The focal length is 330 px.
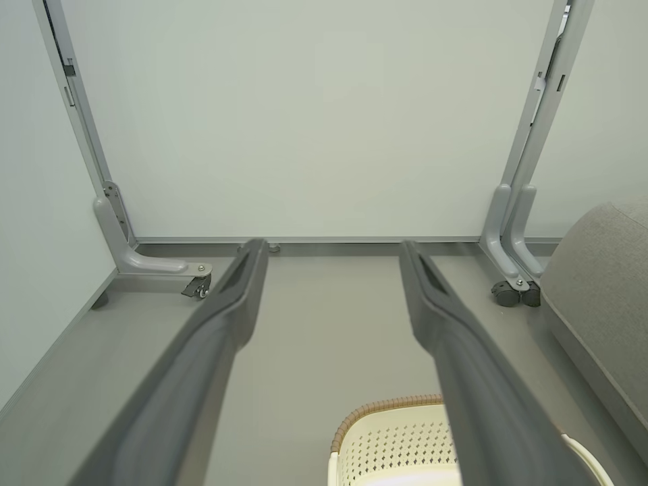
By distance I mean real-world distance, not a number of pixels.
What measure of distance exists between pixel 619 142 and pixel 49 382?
4.464ft

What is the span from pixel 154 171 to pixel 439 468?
81.1 cm

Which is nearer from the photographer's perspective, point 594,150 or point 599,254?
point 599,254

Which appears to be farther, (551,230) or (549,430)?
(551,230)

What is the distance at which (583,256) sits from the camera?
57.9 cm

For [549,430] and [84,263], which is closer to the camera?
[549,430]

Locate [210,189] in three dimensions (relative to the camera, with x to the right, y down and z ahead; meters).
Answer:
(-0.277, -0.132, 0.807)

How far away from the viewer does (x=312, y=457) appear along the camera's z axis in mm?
533

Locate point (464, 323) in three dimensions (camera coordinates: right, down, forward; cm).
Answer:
(3.4, 2.0, 8.1)

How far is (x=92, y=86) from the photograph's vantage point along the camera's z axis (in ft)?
2.18

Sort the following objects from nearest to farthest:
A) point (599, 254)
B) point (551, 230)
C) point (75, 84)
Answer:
point (599, 254) → point (75, 84) → point (551, 230)

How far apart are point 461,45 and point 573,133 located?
0.36m

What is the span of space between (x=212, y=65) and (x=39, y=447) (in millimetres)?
749

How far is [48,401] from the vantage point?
0.59 m

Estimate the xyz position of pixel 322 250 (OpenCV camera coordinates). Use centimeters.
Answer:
(-0.5, 2.0, 98.5)

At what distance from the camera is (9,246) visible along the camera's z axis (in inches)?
19.11

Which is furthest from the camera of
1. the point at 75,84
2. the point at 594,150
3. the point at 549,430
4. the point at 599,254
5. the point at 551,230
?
the point at 551,230

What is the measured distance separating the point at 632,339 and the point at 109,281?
96.9 cm

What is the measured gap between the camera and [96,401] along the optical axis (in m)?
0.59

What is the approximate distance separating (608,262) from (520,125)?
0.38 m

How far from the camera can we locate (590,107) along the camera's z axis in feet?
2.42

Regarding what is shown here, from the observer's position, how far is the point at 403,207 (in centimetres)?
86.3

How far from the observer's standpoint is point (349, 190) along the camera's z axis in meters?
0.83
